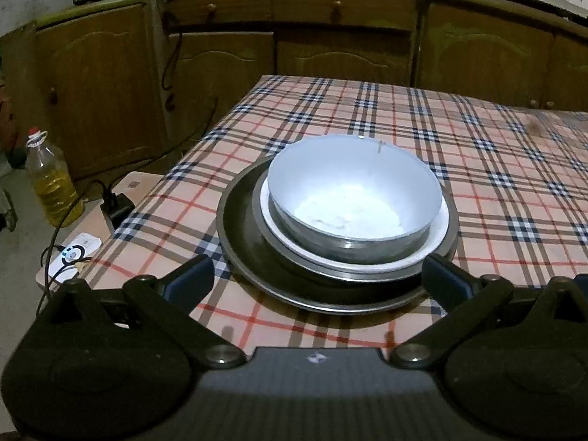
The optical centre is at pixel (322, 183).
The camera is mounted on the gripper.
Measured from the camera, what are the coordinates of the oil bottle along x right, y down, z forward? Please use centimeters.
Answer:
(-88.4, -4.8, 77.2)
